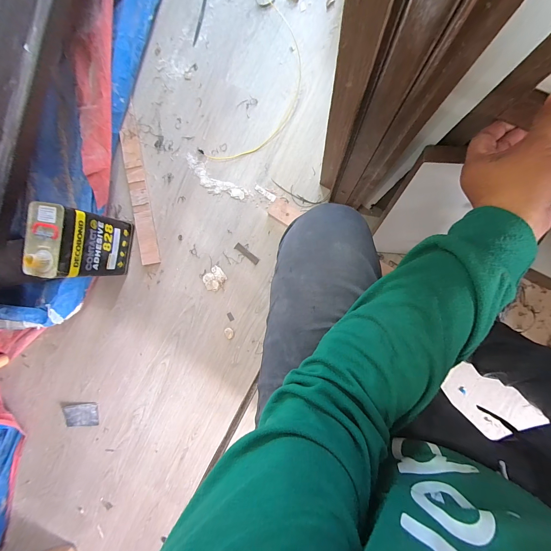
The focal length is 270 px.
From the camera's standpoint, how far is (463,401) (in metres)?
0.734

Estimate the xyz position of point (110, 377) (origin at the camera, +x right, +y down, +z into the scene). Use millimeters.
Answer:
(-542, 336, 889)

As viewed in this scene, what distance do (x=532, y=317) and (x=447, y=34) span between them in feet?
2.611

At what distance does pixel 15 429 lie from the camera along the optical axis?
0.959 meters

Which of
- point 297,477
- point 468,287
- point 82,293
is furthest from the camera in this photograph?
point 82,293

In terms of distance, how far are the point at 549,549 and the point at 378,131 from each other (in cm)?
41.4

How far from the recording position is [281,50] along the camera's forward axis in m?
0.782

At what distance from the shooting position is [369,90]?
0.296 metres

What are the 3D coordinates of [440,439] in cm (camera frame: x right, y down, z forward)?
(18.8, 18.7, 30.8)

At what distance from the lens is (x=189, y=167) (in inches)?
32.37

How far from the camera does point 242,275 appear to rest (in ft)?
2.648

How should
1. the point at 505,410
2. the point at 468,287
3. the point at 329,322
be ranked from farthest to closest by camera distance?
the point at 505,410 → the point at 329,322 → the point at 468,287

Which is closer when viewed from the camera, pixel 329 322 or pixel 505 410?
pixel 329 322

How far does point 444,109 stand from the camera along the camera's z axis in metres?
0.308

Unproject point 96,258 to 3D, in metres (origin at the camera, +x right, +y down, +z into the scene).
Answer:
(-0.472, -0.046, 0.714)

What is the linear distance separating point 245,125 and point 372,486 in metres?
0.859

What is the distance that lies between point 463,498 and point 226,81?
1002mm

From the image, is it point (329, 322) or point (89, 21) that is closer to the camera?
point (329, 322)

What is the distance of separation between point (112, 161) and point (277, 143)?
50.9cm

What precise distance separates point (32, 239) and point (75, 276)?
0.378 feet

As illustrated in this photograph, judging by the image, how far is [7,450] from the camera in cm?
97.6

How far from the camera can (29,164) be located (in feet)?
2.721

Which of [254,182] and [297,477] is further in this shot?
[254,182]
